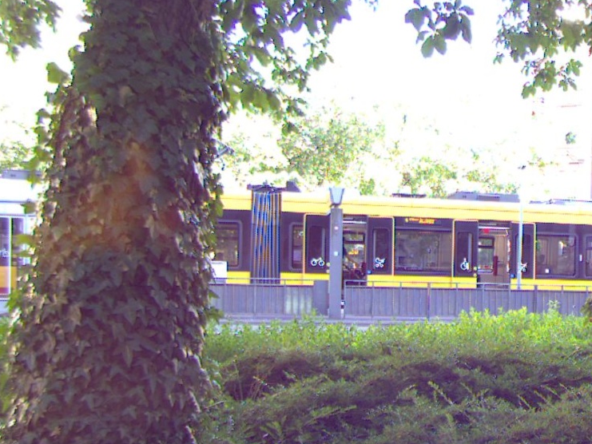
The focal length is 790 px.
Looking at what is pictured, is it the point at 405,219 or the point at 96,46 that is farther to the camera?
the point at 405,219

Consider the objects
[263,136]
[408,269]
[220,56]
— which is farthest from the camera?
[263,136]

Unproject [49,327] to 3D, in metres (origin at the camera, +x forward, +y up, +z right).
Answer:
(3.47, -0.42, -0.97)

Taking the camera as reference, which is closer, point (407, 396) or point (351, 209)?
point (407, 396)

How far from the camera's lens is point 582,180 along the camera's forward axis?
48.7 m

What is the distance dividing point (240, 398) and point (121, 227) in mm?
2512

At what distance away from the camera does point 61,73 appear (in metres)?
3.63

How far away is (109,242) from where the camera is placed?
3.58 metres

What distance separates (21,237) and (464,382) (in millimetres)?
2769

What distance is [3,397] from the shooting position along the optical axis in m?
3.64

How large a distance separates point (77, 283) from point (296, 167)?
3483cm

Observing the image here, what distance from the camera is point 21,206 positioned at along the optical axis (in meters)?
3.76

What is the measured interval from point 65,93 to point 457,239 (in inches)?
745

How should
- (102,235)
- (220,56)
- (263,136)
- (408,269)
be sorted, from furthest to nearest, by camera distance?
(263,136)
(408,269)
(220,56)
(102,235)

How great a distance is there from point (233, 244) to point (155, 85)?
720 inches

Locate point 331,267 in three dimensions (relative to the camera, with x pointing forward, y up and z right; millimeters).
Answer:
(19723, -1101, 928)

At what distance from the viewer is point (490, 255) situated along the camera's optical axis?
23839mm

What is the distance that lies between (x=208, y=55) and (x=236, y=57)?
0.16m

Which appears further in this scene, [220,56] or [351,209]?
[351,209]

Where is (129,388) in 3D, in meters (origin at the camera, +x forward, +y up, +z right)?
(3.53, -0.68, -0.68)

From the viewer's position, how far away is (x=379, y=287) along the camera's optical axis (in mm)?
19769

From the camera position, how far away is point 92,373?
11.6ft

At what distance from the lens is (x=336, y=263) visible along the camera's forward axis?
1971 centimetres
